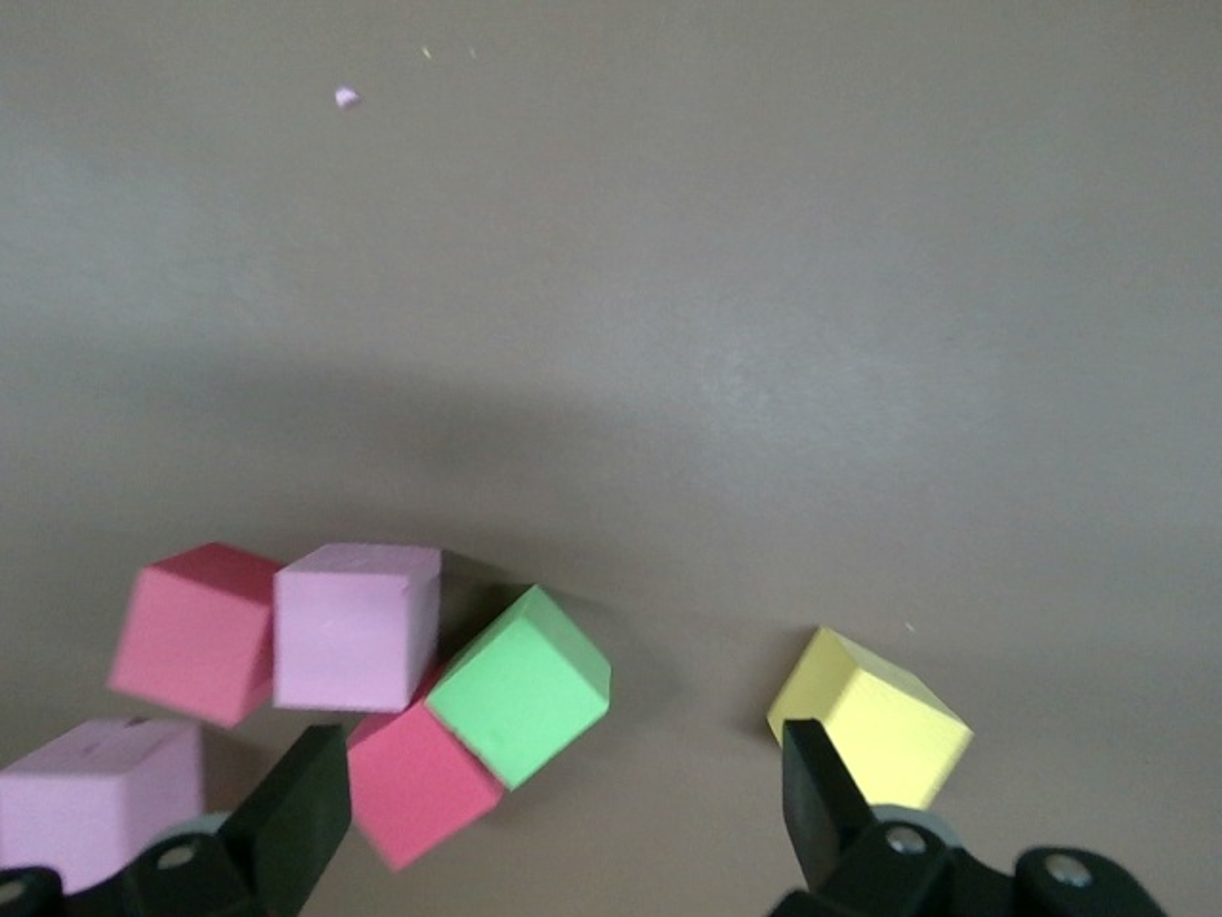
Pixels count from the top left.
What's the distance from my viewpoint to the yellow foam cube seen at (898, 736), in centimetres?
About 32.2 cm from the camera.
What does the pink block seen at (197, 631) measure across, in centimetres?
Somewhere near 6.4 cm.
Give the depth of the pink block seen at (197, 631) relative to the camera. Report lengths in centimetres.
It's about 32.9 cm away.
